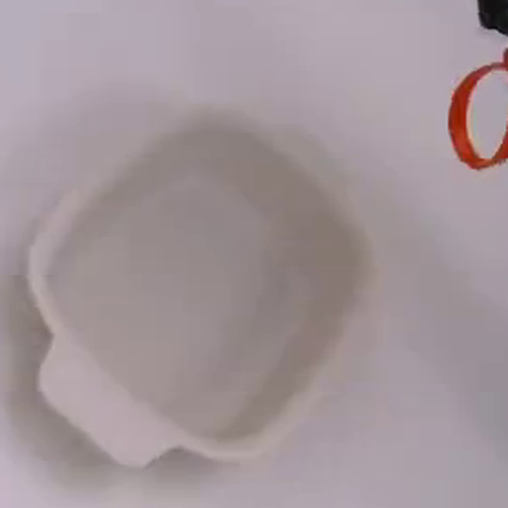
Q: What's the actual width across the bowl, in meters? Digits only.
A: 0.144
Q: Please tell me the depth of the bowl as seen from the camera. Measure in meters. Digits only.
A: 0.379
